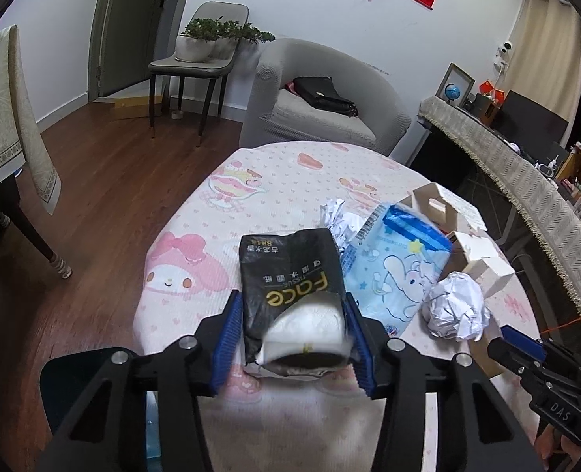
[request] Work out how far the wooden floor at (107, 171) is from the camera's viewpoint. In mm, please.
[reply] Roughly 860 millimeters.
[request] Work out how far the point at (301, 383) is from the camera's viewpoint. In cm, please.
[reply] Roughly 11.0 centimeters.
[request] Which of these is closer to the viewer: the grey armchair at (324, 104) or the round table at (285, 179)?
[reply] The round table.
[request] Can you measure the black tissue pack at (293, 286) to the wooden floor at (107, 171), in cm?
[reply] Roughly 117.2 centimeters.
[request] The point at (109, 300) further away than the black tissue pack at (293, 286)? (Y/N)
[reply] Y.
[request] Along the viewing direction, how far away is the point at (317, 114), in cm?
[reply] Roughly 94.7 centimeters.
